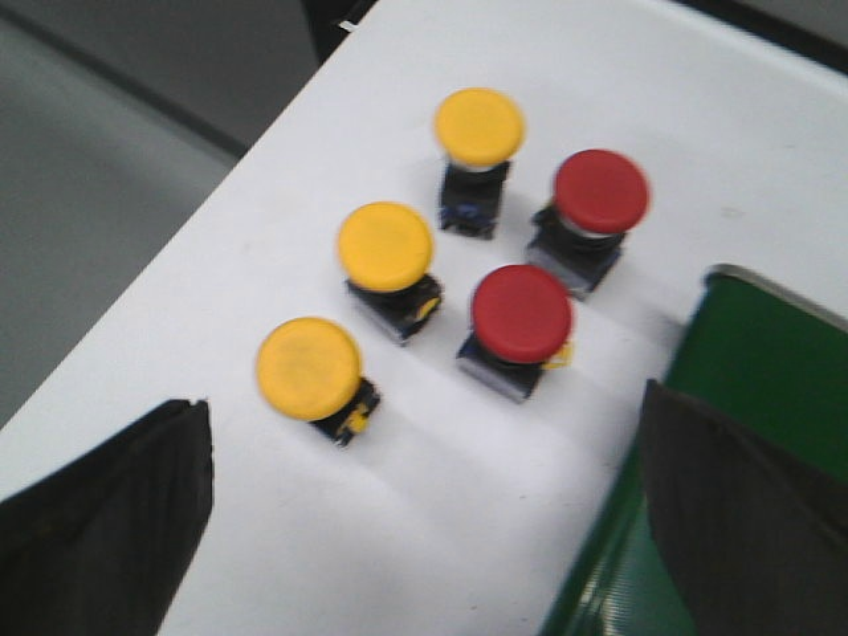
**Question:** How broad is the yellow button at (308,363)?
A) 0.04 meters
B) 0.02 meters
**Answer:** A)

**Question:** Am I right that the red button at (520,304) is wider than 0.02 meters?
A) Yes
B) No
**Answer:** A)

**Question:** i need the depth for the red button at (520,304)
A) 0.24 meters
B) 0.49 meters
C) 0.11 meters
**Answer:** A)

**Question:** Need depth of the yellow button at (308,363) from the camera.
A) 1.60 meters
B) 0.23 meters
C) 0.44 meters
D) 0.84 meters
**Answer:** B)

